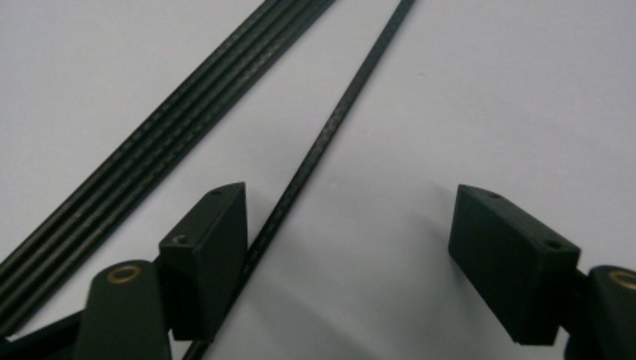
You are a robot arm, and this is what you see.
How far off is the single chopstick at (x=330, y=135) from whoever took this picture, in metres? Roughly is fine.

0.13 m

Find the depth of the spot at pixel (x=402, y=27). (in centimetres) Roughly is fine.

15 cm

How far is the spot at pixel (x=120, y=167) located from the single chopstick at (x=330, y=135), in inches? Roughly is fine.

3 in

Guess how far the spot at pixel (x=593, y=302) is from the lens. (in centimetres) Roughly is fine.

6 cm

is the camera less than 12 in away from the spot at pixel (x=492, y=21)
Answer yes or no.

yes

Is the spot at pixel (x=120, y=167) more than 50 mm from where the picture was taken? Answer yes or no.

yes

